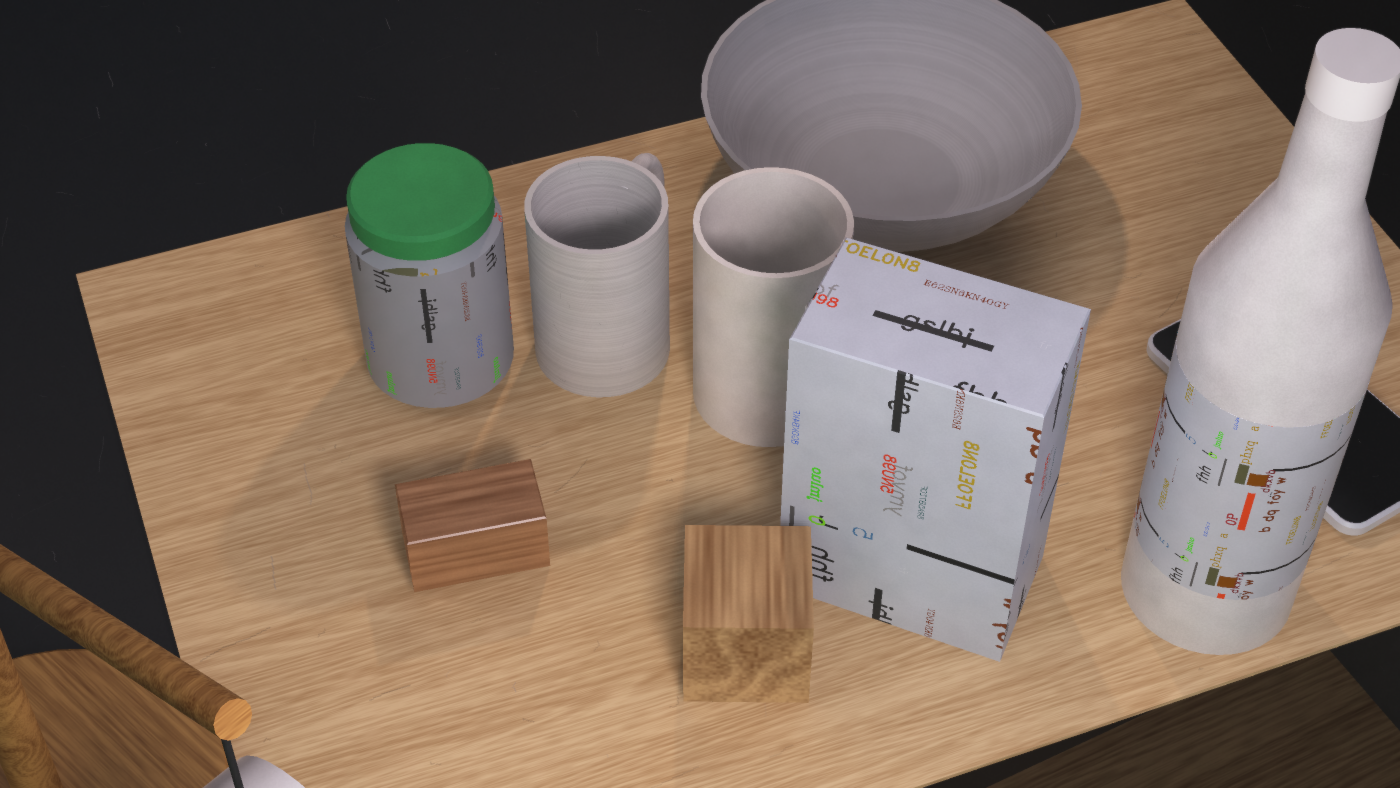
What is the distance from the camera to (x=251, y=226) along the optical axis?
3.707ft

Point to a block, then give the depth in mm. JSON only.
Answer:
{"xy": [473, 525], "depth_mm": 948}

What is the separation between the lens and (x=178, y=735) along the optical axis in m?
0.900

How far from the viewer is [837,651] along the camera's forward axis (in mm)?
947

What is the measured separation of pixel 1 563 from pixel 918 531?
375 millimetres

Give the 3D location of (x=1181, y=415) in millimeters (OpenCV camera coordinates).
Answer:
(192, 9, 865)

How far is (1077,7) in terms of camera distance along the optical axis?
1.255m

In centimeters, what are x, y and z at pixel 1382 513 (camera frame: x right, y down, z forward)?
(31.1, 5.4, 99.0)

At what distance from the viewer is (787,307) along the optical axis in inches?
37.67

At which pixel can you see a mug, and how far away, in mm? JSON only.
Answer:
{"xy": [600, 291], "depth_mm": 993}

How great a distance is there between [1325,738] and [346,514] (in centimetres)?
97.7

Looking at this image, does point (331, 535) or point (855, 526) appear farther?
point (331, 535)

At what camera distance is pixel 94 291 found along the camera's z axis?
3.590ft

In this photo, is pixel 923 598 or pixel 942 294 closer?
pixel 942 294

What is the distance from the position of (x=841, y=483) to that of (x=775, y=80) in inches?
13.10

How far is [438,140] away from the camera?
117.6cm

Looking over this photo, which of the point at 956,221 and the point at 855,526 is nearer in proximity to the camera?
the point at 855,526

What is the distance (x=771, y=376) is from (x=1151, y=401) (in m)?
0.194

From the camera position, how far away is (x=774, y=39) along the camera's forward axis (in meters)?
1.159
